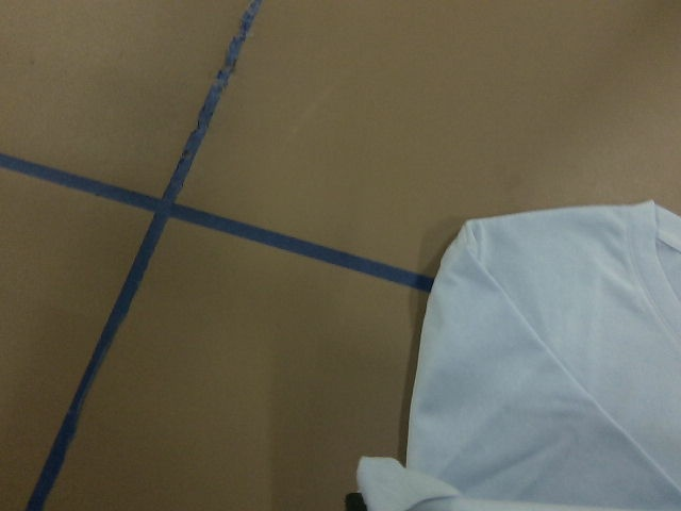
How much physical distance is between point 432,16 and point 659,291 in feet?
0.848

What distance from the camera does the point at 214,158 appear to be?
0.349 m

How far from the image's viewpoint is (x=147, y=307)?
315mm

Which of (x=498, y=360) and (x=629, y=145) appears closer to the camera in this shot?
(x=498, y=360)

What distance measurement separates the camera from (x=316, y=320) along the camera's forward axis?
0.312 meters

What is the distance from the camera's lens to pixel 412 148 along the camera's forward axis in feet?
1.154

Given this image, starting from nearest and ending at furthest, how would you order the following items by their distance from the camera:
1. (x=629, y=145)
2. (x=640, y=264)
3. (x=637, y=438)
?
(x=637, y=438), (x=640, y=264), (x=629, y=145)

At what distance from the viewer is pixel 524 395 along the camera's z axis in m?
0.297

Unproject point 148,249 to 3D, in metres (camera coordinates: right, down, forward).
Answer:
(-0.127, -0.006, 0.327)

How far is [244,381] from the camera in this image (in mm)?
301

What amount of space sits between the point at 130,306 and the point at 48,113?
164 millimetres

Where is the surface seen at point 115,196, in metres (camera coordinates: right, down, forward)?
(-0.155, -0.043, 0.340)

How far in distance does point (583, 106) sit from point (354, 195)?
18.3cm

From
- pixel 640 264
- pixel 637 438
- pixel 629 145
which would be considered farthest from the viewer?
pixel 629 145

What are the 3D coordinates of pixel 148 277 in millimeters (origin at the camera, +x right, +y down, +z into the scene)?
(-125, 12, 321)

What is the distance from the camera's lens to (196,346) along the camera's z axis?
0.307m

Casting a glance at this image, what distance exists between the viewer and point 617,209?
334 millimetres

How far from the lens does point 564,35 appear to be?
38.2cm

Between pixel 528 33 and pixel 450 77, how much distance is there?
2.95 inches

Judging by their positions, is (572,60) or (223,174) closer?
(223,174)

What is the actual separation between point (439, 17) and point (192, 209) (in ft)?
0.793

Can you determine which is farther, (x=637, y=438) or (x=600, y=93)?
(x=600, y=93)

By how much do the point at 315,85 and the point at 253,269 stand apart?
0.148m
